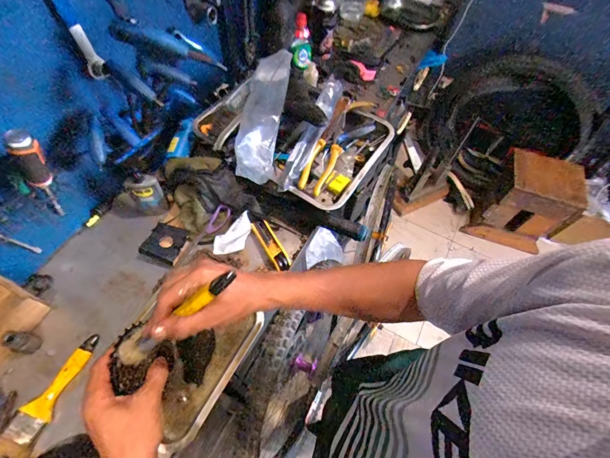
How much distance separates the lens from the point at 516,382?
22.0cm

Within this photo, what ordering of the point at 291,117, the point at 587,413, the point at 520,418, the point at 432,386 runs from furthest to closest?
the point at 291,117 → the point at 432,386 → the point at 520,418 → the point at 587,413

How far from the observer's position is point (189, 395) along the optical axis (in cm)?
53.0

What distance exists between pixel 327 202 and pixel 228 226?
0.212 metres

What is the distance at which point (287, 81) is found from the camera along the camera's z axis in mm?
742

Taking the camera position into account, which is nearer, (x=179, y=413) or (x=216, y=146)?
(x=179, y=413)

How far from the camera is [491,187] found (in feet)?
6.098

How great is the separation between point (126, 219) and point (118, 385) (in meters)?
0.436

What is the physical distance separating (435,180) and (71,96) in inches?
65.59

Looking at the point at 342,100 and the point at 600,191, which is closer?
the point at 342,100

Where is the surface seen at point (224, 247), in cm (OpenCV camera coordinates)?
(-16.9, 4.0, 68.7)

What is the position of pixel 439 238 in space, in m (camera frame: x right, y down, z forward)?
(0.695, 0.051, 1.681)

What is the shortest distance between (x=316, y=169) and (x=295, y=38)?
1.478 feet

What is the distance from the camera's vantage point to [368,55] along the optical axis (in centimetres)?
105.7

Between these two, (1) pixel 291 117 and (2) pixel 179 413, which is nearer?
(2) pixel 179 413

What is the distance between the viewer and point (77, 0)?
19.24 inches

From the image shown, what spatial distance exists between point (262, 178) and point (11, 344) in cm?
50.7

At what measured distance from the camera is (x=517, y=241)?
1553mm

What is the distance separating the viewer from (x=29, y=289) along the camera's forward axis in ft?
1.945

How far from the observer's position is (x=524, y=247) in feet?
5.132

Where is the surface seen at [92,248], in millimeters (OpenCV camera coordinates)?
(-450, 42, 691)

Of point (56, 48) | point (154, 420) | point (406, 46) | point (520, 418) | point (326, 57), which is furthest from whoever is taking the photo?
point (406, 46)

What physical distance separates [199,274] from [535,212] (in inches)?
57.31
